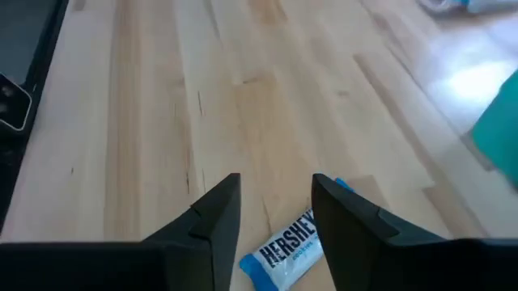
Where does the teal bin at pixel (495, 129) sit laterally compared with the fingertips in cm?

16.6 centimetres right

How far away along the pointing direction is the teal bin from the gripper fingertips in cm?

9.0 centimetres

